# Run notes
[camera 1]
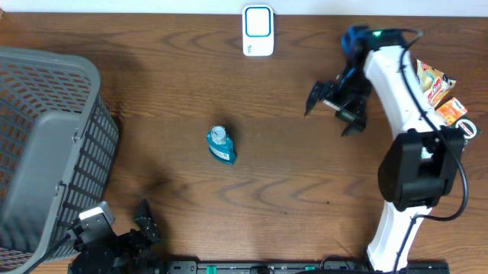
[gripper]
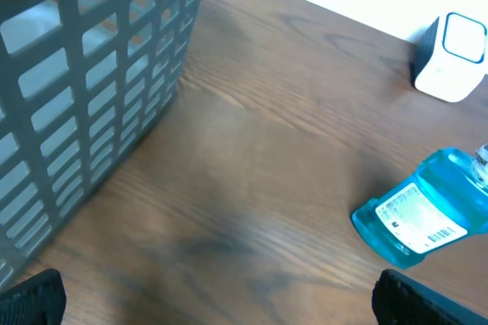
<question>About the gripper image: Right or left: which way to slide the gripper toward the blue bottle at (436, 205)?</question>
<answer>right</answer>
